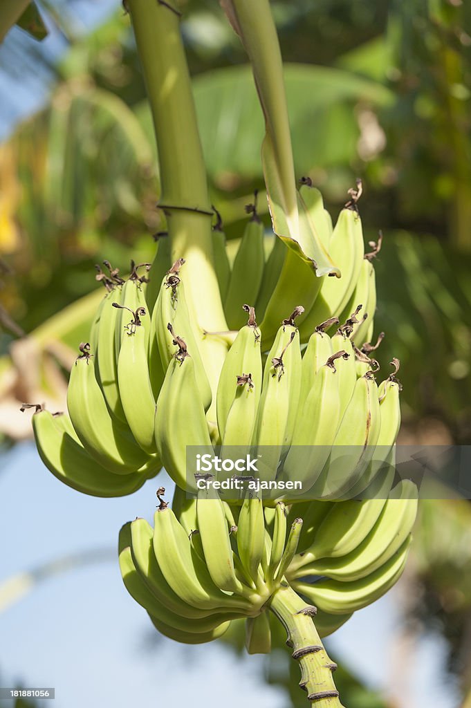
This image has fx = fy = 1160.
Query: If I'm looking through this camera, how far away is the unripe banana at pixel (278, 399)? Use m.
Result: 1.146 m.
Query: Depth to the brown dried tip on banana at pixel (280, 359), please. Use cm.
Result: 115.8 cm.
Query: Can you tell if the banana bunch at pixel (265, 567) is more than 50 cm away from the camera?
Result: Yes.
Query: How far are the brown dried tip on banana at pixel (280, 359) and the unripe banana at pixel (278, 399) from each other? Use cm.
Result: 4.2 cm.
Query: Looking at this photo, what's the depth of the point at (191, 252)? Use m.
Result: 1.285 m.
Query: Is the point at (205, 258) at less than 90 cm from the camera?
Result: No.
